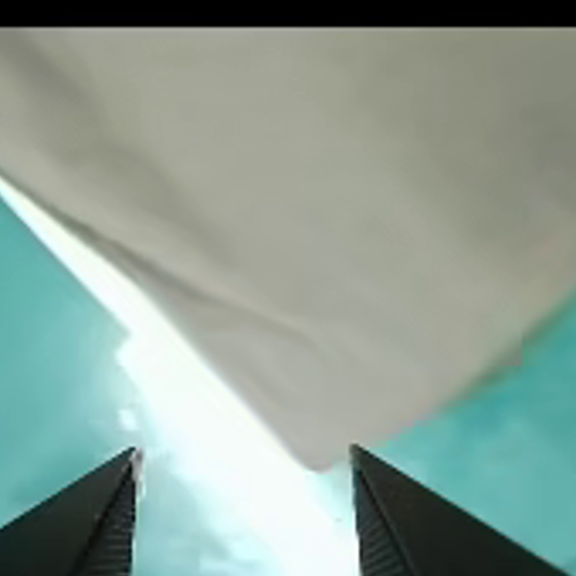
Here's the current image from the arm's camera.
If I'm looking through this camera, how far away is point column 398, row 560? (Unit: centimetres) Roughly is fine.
Somewhere near 13 centimetres.
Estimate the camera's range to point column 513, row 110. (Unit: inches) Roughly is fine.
Somewhere near 14 inches.
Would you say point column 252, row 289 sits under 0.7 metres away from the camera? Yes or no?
yes
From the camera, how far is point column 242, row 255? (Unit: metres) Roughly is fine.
It's roughly 0.36 metres from the lens.
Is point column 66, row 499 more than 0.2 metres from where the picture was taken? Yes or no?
no
